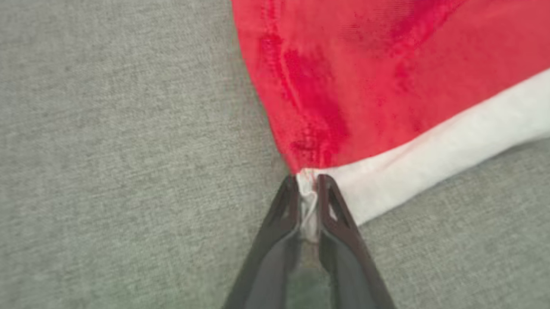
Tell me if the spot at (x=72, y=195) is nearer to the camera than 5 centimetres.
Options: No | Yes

No

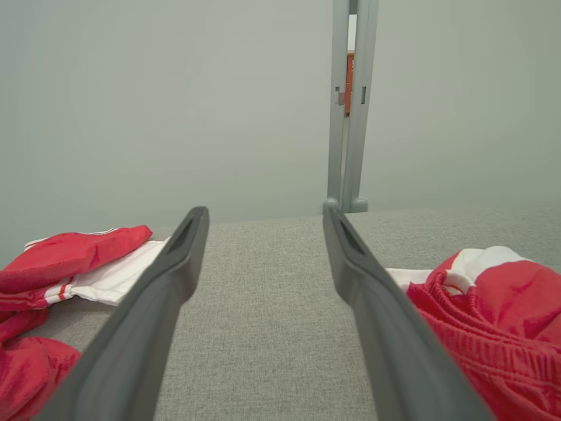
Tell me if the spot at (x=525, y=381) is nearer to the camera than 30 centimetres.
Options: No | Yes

Yes

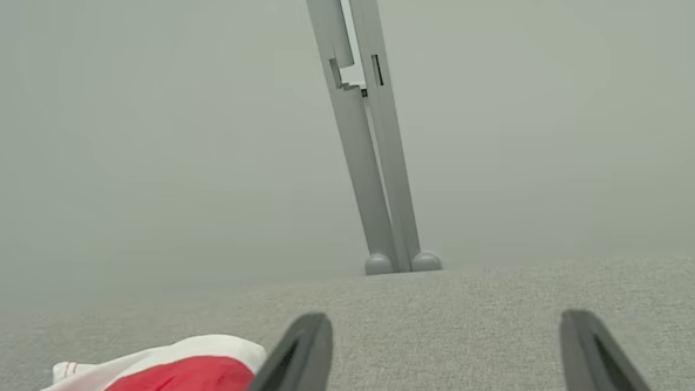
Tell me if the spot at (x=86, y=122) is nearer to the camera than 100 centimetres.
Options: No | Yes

Yes

